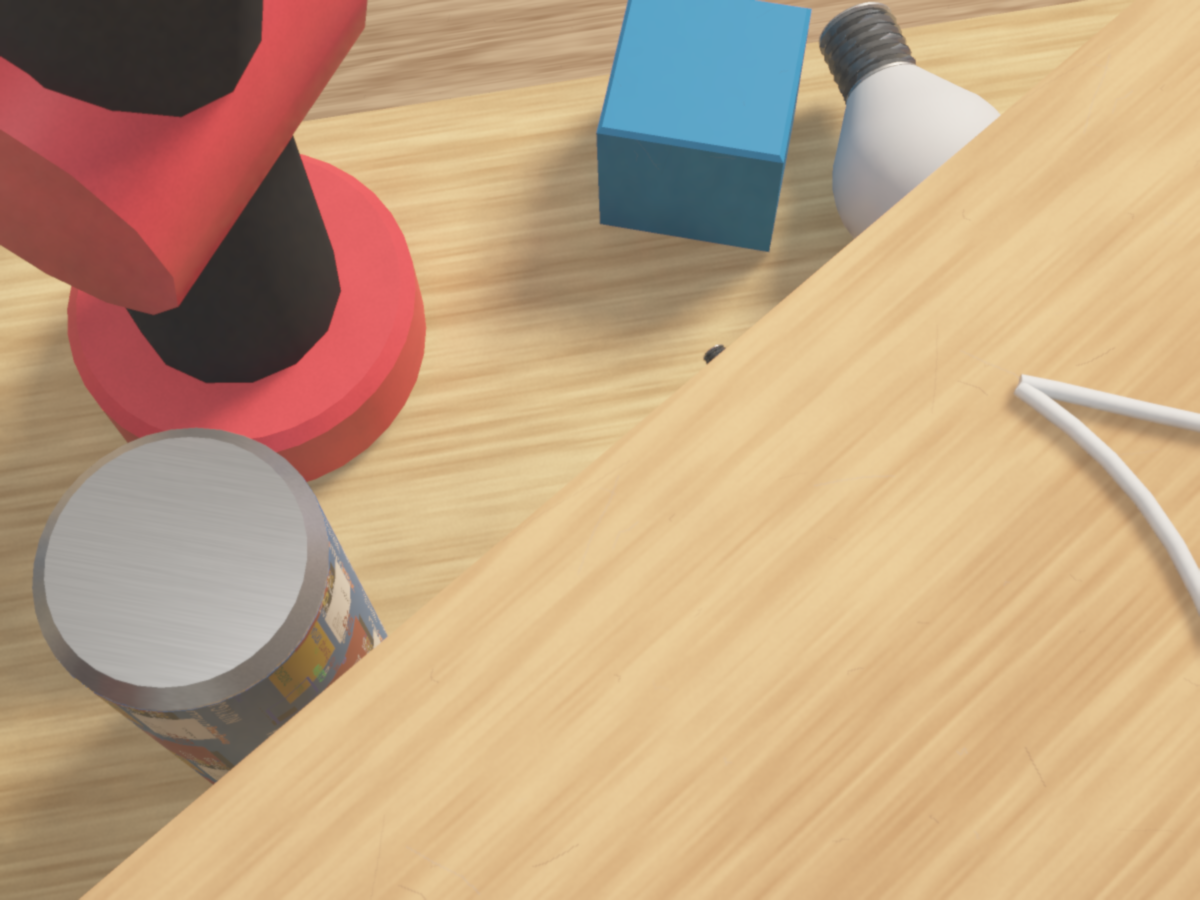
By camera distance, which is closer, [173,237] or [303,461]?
[173,237]

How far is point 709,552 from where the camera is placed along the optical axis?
273 millimetres

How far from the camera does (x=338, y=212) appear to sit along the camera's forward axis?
48.7 centimetres

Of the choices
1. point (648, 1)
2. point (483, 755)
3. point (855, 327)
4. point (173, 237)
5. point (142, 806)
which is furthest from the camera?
point (648, 1)

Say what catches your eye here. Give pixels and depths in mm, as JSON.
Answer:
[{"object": "block", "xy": [700, 118], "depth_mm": 473}]

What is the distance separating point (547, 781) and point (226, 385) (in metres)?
0.241

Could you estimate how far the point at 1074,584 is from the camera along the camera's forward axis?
27.0 cm

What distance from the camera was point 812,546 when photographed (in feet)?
0.896

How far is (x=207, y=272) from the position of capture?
1.334 ft

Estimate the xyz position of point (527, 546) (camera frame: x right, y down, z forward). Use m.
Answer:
(-0.012, 0.016, 0.274)

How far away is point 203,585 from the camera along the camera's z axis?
0.351 metres

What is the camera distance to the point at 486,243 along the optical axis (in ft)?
1.712

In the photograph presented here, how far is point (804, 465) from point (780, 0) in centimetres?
136.2

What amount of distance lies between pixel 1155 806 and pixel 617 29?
1377 mm

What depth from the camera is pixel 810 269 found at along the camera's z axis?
51.6cm

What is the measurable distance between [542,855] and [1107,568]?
0.106 meters

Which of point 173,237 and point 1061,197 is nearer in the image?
point 1061,197

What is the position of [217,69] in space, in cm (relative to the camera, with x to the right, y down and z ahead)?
(-7.9, -7.9, 33.3)
